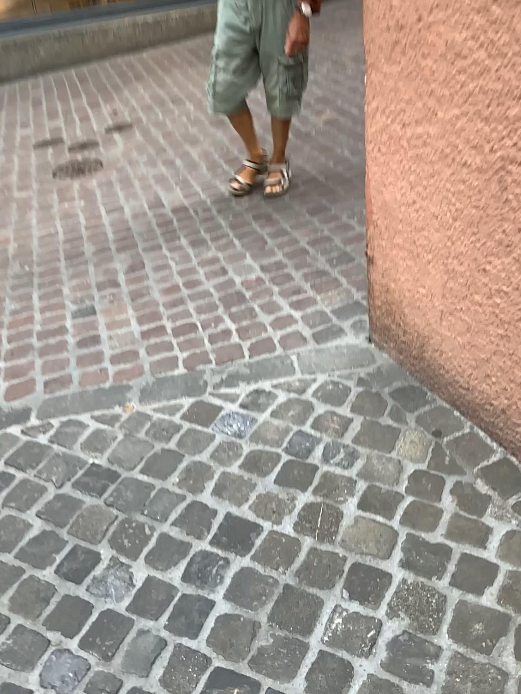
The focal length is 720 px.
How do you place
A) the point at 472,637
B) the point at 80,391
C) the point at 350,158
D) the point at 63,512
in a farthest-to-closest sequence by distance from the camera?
the point at 350,158 → the point at 80,391 → the point at 63,512 → the point at 472,637

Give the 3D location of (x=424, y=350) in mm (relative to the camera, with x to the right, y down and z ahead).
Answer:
(441, 9, 1952)

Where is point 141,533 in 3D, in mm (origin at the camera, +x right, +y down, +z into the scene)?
(-285, 443, 1739)

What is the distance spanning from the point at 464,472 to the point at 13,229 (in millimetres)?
2728

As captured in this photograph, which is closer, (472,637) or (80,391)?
(472,637)

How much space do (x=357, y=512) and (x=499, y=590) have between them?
0.35m

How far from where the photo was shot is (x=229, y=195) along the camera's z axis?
11.5ft

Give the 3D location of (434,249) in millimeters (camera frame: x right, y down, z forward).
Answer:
(424, -238, 1755)

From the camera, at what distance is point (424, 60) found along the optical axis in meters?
1.55

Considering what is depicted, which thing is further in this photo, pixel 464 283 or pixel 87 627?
pixel 464 283

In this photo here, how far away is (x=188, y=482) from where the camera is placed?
6.08ft

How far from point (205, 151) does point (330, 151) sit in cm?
84

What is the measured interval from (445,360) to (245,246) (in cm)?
129

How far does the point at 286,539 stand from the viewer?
167 centimetres

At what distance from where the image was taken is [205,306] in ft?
8.46

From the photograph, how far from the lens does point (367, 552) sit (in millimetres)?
1608

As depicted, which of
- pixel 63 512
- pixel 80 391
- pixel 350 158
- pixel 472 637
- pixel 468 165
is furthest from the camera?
pixel 350 158

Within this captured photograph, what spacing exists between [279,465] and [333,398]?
0.29 m

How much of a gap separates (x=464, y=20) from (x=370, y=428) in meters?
1.01

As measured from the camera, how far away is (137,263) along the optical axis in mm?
3000

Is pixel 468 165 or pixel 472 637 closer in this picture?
pixel 472 637

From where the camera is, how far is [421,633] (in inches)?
56.7

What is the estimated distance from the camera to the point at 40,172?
14.8 feet
